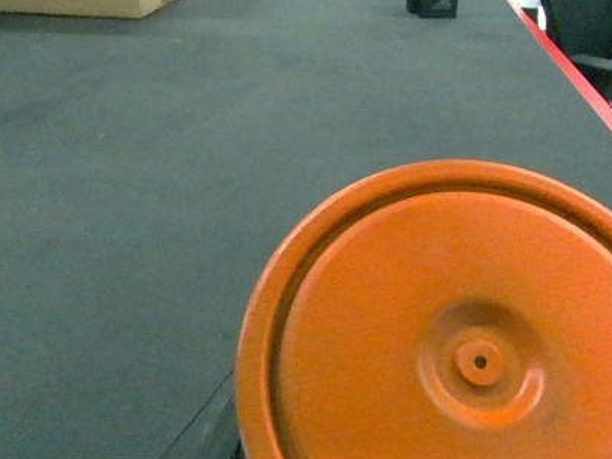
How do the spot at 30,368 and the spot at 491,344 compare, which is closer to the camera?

The spot at 491,344.

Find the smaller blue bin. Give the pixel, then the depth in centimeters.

This photo doesn't show any smaller blue bin.

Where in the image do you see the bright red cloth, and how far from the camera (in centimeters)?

I'd need a view that shows the bright red cloth, and this one doesn't.

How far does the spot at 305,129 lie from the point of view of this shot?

Roughly 74.5 centimeters.

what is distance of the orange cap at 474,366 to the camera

Roughly 6.4 centimeters.

